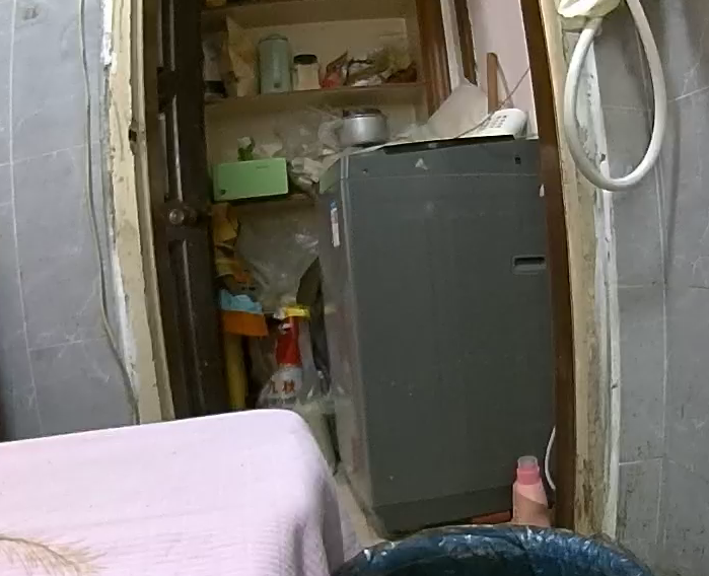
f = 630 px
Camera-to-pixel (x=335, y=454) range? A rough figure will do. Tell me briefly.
Close to 6 ft.
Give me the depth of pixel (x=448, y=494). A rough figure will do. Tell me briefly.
Around 4 ft.
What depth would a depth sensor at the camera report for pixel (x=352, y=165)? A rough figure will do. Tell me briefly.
Roughly 4 ft from the viewpoint.
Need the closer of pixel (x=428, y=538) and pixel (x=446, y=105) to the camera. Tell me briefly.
Pixel (x=428, y=538) sits closer.
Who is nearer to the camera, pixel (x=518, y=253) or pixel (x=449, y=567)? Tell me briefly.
Pixel (x=449, y=567) is nearer the lens.
